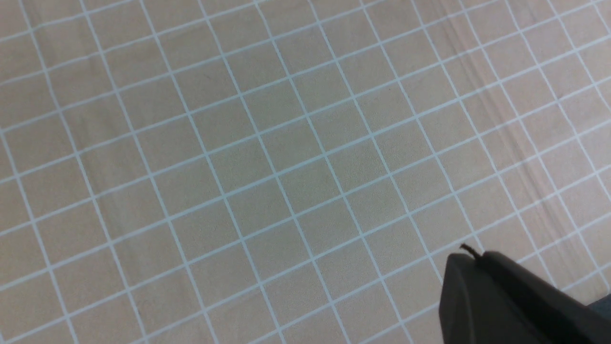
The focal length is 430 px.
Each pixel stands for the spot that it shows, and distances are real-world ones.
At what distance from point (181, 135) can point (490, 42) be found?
0.32 m

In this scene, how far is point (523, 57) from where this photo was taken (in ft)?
1.48

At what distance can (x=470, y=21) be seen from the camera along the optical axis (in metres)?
0.45

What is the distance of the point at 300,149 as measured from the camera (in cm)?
39.1

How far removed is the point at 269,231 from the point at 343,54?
183mm

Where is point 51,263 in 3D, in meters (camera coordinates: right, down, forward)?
(-0.202, 0.068, 0.340)

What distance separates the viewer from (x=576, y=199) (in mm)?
422

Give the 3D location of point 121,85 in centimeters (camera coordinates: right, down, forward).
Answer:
(-16.3, -8.0, 37.6)

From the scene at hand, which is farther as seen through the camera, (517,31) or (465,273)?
(517,31)

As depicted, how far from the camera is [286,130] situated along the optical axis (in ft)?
1.29

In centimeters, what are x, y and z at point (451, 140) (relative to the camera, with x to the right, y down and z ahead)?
(13.7, -3.6, 41.7)

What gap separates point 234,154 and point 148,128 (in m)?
0.08

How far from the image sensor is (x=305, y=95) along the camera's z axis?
1.317ft

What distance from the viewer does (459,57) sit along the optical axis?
1.436ft

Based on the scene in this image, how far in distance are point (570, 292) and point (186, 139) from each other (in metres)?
0.38

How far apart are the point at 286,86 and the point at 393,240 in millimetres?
171

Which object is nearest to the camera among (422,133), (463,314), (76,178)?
(463,314)

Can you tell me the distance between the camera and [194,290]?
13.88 inches

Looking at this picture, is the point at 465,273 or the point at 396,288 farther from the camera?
the point at 396,288

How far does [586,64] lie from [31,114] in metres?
0.54

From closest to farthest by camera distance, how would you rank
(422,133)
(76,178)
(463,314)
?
1. (463,314)
2. (76,178)
3. (422,133)

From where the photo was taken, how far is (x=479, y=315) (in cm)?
8.8
